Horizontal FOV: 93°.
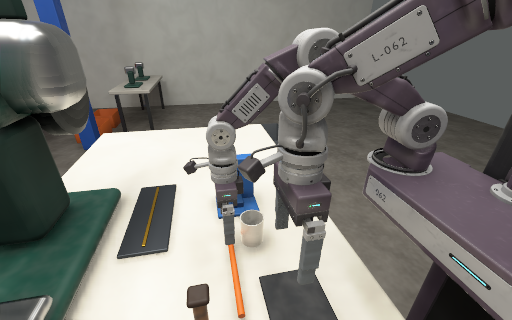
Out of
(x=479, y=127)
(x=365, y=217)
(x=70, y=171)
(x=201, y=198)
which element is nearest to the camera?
(x=201, y=198)

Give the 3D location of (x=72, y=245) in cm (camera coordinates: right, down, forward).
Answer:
(-47.0, 21.9, 62.2)

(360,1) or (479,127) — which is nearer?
(479,127)

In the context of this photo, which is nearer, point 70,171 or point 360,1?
point 70,171

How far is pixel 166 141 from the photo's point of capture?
4.509 feet

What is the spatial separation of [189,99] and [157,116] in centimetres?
103.5

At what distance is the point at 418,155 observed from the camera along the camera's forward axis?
0.547 m

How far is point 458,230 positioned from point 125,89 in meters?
4.049

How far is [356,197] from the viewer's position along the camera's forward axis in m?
2.347

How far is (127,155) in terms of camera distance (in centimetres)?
120.8

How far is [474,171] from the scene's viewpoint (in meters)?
0.577

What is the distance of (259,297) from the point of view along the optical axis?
55.5 centimetres

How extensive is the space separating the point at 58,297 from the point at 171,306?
0.747 feet

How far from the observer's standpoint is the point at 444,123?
0.525 m

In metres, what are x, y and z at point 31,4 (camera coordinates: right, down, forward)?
(-3.877, -2.686, 4.194)

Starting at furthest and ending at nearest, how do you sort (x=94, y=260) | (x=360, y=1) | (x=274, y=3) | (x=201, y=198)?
(x=360, y=1)
(x=274, y=3)
(x=201, y=198)
(x=94, y=260)

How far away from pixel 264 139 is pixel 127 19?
4738 mm

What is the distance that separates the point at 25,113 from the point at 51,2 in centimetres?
295.7

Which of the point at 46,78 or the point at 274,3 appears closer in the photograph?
the point at 46,78

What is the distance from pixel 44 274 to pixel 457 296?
1.040 metres

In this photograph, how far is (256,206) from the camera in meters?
0.831

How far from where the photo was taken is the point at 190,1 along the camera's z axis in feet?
15.287

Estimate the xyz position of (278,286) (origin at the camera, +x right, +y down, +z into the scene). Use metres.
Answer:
(0.053, 0.298, 0.571)
